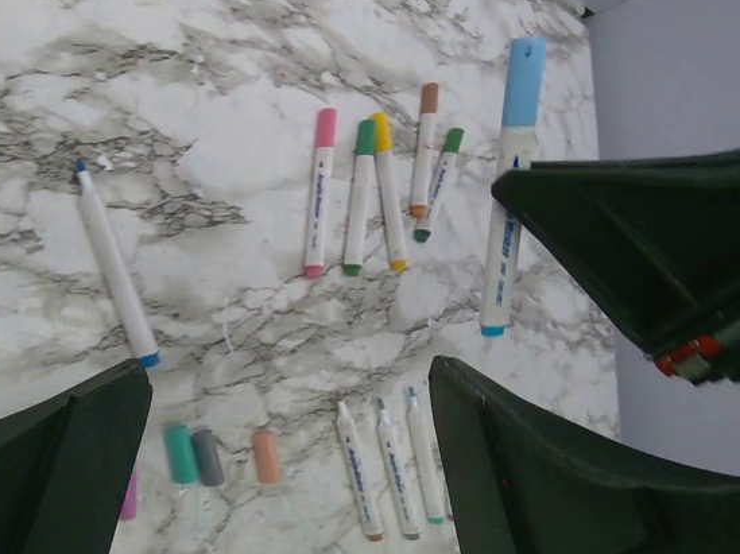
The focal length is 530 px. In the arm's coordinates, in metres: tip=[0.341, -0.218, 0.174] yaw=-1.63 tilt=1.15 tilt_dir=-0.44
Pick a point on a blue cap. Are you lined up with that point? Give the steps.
Blue cap: at (526, 68)
Where the gripper would land if lowered vertically: (100, 373)
Offset right in the picture ≈ 0.082 m
Offset up in the picture ≈ 0.108 m
Picture right, in the arm's axes = (cos(yaw), sin(yaw)) = (cos(-1.63), sin(-1.63)) = (-0.059, -0.998)
Picture up, in the arm's axes = (-sin(yaw), cos(yaw)) = (0.998, -0.059)
Move = offset right × picture right + offset up × picture up = 0.082 × (-0.059, -0.998) + 0.108 × (0.998, -0.059) = (0.103, -0.088) m
Goal = tip + move = (0.341, -0.218) + (0.103, -0.088) = (0.444, -0.306) m
Length of the move = √(0.103² + (-0.088)²) = 0.135 m
Lined up (within 0.02 m)? 0.135 ≥ 0.02, so no
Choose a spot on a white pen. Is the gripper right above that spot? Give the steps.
White pen: at (370, 519)
Where the gripper would land if lowered vertically: (100, 373)
Offset right in the picture ≈ 0.188 m
Offset up in the picture ≈ -0.102 m
Picture right, in the arm's axes = (cos(yaw), sin(yaw)) = (cos(-1.63), sin(-1.63)) = (-0.059, -0.998)
Picture up, in the arm's axes = (-sin(yaw), cos(yaw)) = (0.998, -0.059)
Move = offset right × picture right + offset up × picture up = 0.188 × (-0.059, -0.998) + (-0.102) × (0.998, -0.059) = (-0.113, -0.182) m
Goal = tip + move = (0.341, -0.218) + (-0.113, -0.182) = (0.228, -0.400) m
Length of the move = √((-0.113)² + (-0.182)²) = 0.214 m
Lined up (within 0.02 m)? 0.214 ≥ 0.02, so no
